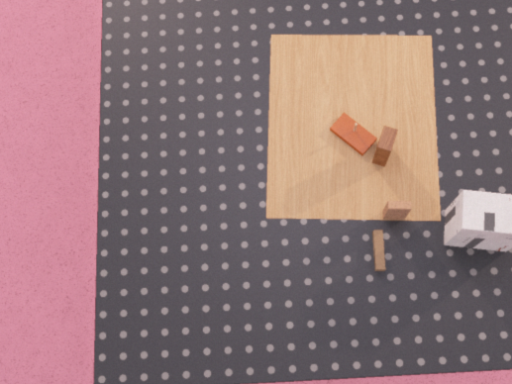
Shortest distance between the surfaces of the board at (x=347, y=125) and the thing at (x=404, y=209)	9.9 cm
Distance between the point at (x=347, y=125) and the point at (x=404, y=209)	18.7 cm
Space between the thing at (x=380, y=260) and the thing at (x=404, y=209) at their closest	2.2 cm
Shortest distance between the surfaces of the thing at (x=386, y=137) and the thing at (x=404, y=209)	7.5 cm
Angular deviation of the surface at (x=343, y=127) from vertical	90°
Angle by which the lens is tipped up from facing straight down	15°
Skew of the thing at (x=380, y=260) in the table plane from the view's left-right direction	89°
